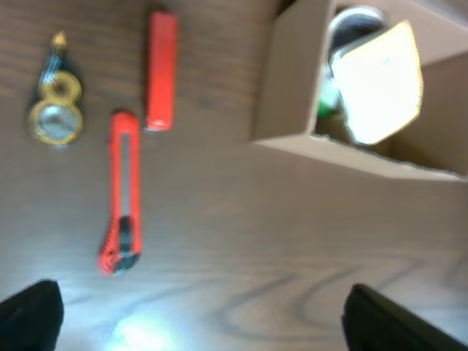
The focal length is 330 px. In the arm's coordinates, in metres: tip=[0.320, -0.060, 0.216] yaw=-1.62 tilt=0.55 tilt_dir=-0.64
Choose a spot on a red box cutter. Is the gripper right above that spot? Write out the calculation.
Red box cutter: at (123, 244)
Going straight down, the gripper lands at: (122, 217)
Offset right in the picture ≈ 0.001 m
Offset up in the picture ≈ -0.025 m
Picture right, in the arm's axes = (cos(yaw), sin(yaw)) = (cos(-1.62), sin(-1.62)) = (-0.049, -0.999)
Picture up, in the arm's axes = (-sin(yaw), cos(yaw)) = (0.999, -0.049)
Move = offset right × picture right + offset up × picture up = 0.001 × (-0.049, -0.999) + (-0.025) × (0.999, -0.049) = (-0.025, 0.000) m
Target = tip + move = (0.320, -0.060) + (-0.025, 0.000) = (0.295, -0.060) m
Distance to move = √((-0.025)² + 0.000²) = 0.025 m
Lined up (within 0.02 m)? 0.025 ≥ 0.02, so no
